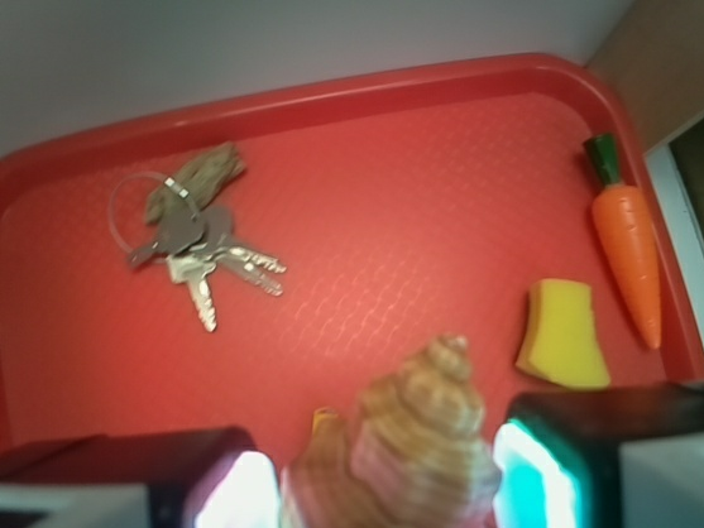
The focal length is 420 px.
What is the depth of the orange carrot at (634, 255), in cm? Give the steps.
Physical size ≈ 11.4 cm
Endpoints: (591, 139), (661, 326)
Size in the image = √((661 - 591)² + (326 - 139)²) = 200 px
Depth = focal length · physical size / size in the image = 420 · 11.4 / 200 = 23.9 cm
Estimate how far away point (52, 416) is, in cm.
21.5
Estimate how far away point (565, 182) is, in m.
0.253
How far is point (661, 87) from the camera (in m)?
0.215
